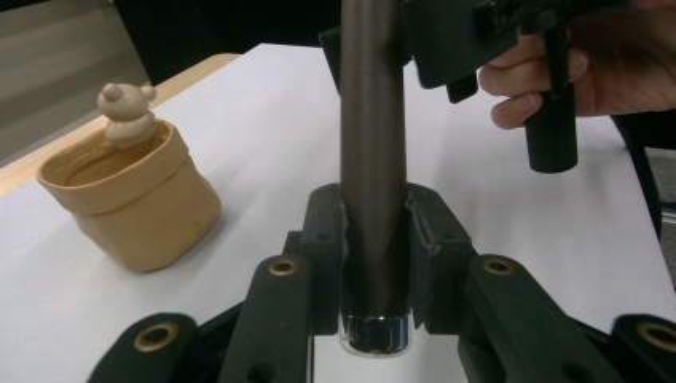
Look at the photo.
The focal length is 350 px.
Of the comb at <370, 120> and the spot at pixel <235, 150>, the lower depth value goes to the comb at <370, 120>.
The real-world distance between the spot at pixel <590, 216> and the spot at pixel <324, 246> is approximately 249 mm.
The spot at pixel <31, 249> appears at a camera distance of 254 mm.
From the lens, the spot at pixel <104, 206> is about 189 mm away.
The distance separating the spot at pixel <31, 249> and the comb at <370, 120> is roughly 299 mm.
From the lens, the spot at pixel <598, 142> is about 306 mm away.
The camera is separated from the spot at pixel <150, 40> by 1224 mm.
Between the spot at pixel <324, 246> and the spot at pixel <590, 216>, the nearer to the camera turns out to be the spot at pixel <324, 246>.
